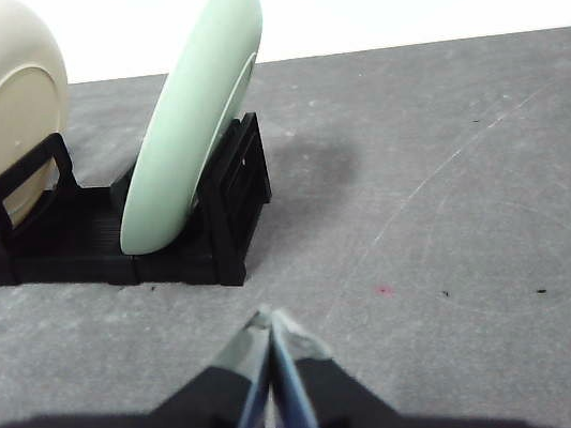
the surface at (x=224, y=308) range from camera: 310 mm
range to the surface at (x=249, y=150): 359 mm
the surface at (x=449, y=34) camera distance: 704 mm
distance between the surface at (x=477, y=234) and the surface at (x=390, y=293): 83 mm
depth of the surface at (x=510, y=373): 242 mm
